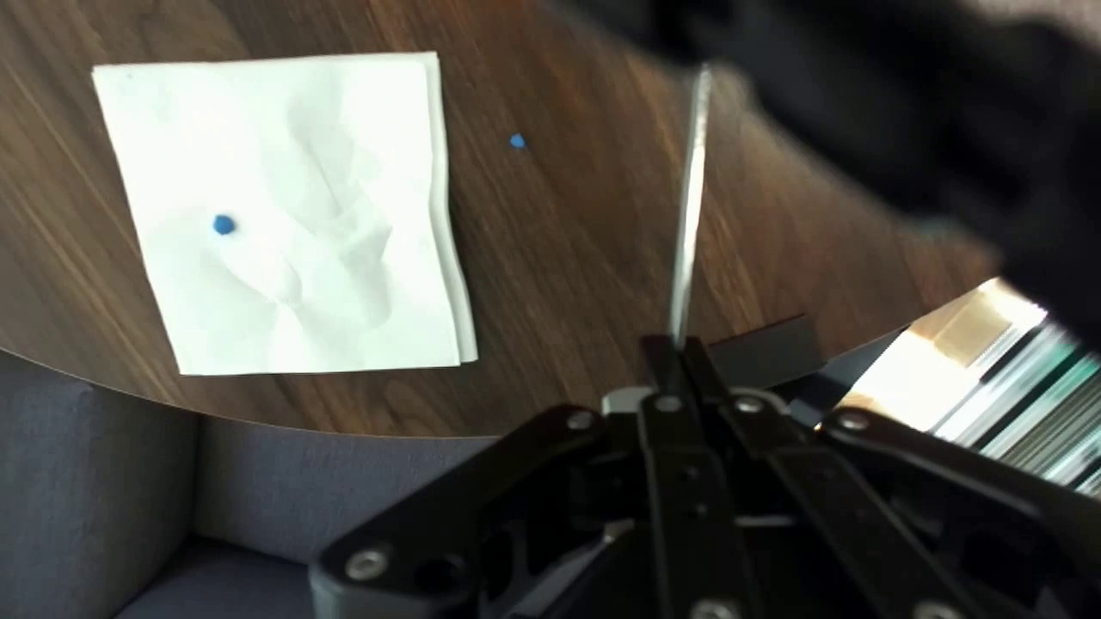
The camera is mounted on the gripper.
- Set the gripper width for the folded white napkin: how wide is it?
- That'd be about 4.8 inches.
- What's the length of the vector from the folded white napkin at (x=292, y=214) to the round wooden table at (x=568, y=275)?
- ~4.2 inches
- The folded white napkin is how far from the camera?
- Close to 9.3 inches.
